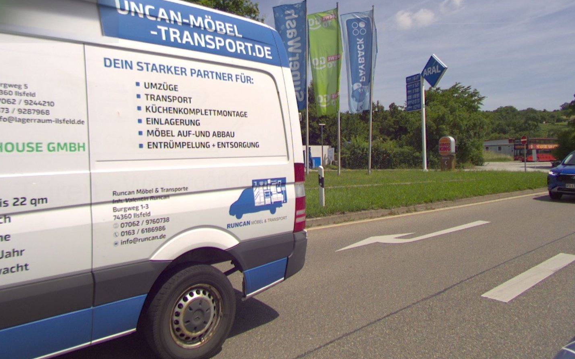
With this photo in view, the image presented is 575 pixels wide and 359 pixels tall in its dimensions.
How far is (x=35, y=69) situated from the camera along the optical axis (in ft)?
7.06

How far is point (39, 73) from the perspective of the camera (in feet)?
7.10

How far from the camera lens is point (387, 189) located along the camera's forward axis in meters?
14.0

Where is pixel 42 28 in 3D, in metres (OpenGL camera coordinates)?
(-1.44, 0.85, -2.19)

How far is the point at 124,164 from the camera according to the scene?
98.3 inches

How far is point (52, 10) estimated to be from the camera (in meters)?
2.22

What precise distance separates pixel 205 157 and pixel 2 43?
55.3 inches

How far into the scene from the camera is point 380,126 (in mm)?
56627

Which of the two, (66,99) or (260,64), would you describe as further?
(260,64)

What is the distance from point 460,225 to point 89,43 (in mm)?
8261

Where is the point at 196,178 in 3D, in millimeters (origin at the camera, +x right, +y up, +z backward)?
(-650, 7, -2822)

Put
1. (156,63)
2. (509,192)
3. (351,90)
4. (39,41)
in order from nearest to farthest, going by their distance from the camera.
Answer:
1. (39,41)
2. (156,63)
3. (509,192)
4. (351,90)

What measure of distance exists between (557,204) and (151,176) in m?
13.2

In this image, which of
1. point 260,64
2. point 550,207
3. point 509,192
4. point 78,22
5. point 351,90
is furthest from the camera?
point 351,90

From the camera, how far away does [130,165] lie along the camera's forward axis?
251cm

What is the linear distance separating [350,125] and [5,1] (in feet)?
145

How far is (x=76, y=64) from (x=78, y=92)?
0.17 m

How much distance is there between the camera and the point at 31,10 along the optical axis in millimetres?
2132

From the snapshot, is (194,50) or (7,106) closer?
(7,106)

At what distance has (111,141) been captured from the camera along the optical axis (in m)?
2.42

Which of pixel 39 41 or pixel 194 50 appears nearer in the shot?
pixel 39 41

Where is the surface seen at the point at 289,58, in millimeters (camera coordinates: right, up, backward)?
(19, 1043, -3533)

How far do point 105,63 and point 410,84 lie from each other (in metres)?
27.6
